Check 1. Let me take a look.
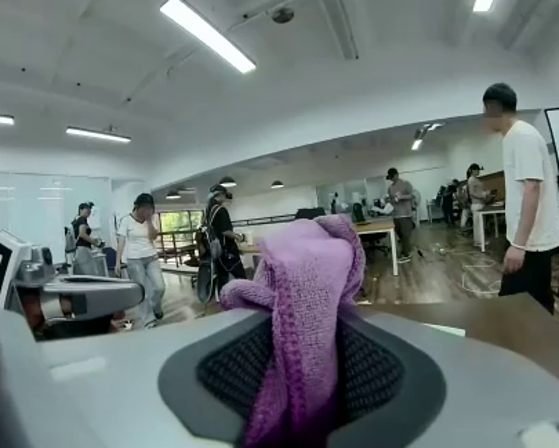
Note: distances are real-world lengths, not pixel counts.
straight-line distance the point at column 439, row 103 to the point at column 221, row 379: 3.5 m
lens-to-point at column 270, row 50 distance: 2.6 m
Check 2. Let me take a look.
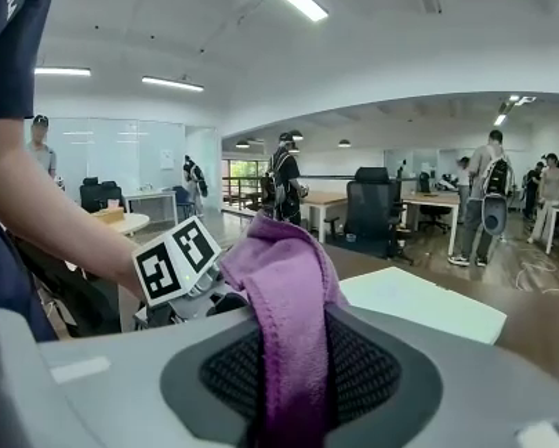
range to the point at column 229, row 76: 4.5 m
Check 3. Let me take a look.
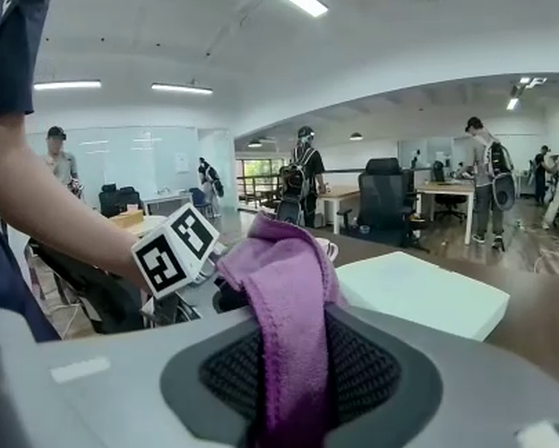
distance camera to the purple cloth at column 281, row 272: 0.1 m
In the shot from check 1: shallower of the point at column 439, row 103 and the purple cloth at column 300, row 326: the purple cloth at column 300, row 326
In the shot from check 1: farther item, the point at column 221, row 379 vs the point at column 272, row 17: the point at column 272, row 17
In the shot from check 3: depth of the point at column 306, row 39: 3.1 m
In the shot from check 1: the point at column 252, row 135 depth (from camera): 3.6 m
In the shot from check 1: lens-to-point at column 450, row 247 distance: 3.3 m
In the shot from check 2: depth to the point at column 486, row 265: 1.8 m
